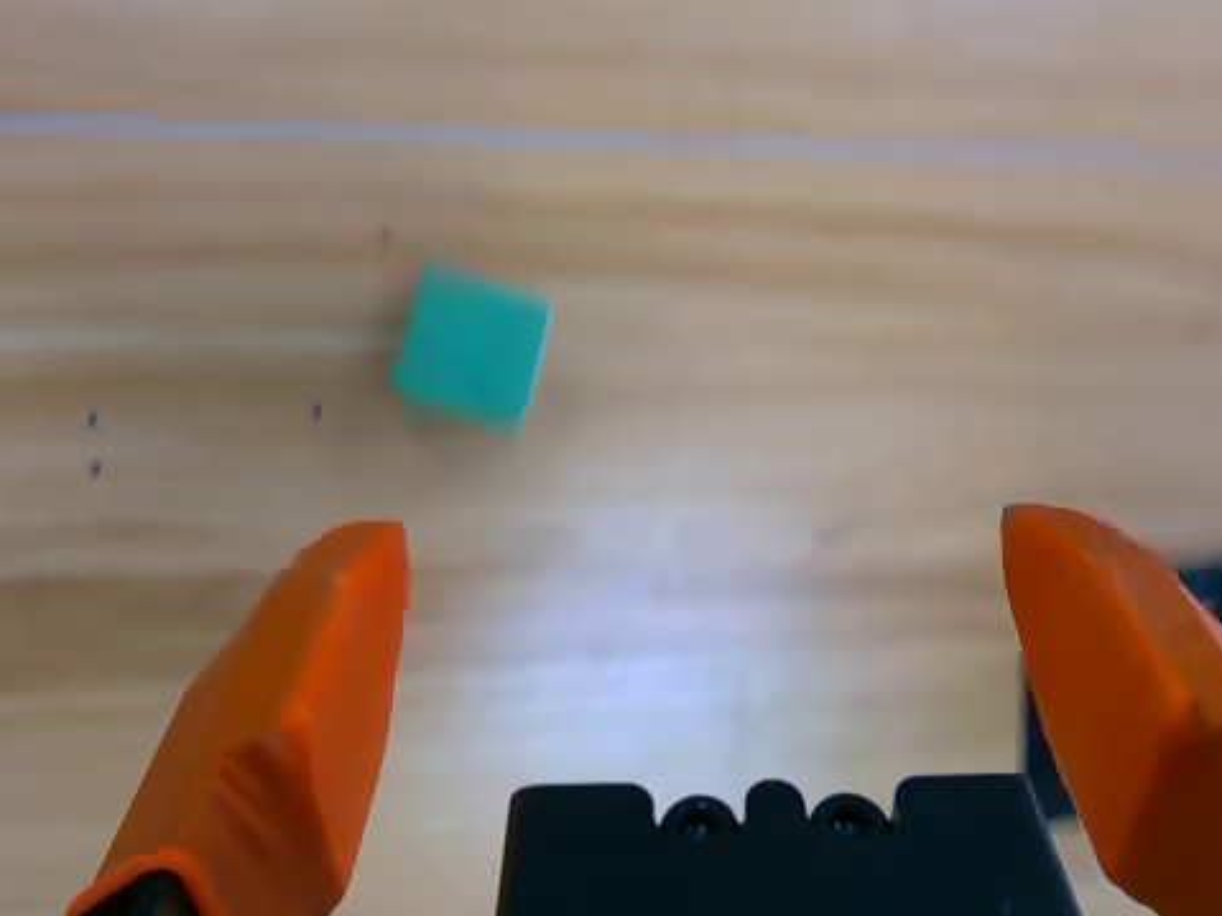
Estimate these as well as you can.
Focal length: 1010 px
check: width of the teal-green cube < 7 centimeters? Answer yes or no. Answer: Yes
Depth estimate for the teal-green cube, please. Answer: About 30.0 centimeters
